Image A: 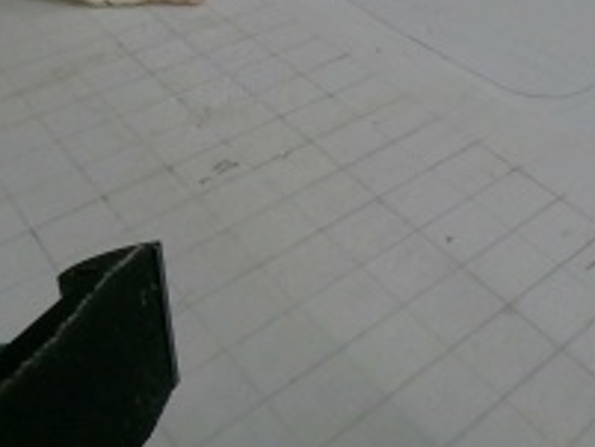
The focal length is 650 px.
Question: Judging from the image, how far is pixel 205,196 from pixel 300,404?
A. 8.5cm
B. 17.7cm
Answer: A

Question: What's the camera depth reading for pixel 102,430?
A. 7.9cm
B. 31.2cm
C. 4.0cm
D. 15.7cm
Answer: A

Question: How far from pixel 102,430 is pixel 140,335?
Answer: 1.5cm.

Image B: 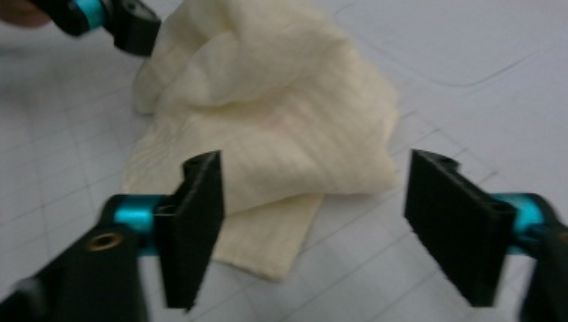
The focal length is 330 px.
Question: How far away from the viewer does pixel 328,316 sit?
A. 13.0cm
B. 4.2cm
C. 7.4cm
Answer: A

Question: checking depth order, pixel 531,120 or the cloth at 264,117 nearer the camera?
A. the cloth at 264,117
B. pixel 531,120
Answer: A

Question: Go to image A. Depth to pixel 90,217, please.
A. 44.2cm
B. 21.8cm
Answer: B

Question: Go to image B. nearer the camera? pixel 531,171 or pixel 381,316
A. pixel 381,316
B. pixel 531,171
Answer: A

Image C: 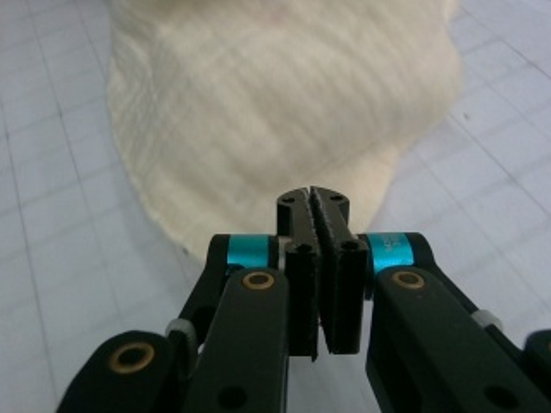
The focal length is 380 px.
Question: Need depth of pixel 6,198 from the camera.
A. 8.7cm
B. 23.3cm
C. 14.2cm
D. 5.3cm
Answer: C

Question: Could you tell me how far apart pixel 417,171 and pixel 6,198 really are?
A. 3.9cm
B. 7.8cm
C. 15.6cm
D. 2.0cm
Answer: C

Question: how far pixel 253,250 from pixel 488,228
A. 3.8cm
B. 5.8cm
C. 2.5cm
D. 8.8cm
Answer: D

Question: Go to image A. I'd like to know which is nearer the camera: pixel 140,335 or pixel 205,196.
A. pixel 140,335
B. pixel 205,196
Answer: A

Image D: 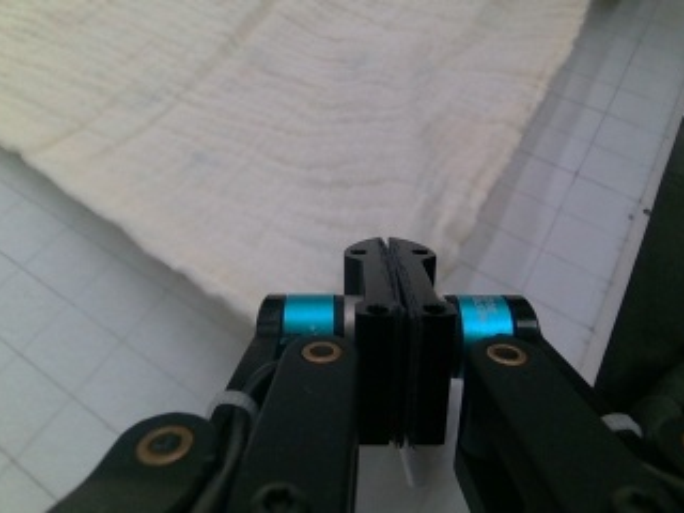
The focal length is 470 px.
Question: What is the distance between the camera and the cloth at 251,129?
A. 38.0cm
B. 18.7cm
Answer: B

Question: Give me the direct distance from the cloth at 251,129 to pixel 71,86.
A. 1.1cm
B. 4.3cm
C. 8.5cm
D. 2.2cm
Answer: C

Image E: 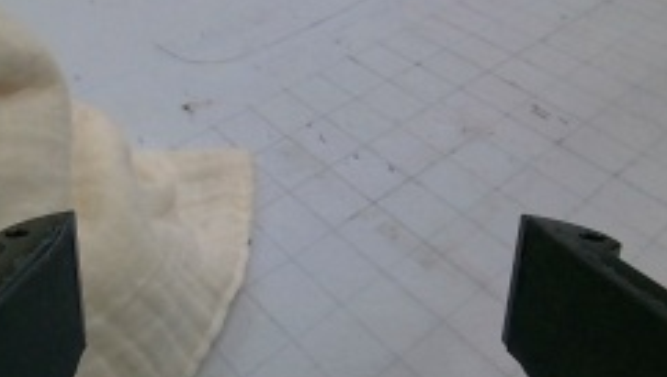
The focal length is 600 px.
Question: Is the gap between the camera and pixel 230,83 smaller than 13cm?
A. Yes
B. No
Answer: B

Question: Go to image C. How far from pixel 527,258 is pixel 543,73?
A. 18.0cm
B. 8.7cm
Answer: B

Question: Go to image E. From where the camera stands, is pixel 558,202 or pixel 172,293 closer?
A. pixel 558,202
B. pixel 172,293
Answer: B

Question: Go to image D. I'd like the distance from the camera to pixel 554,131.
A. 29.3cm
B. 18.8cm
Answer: B

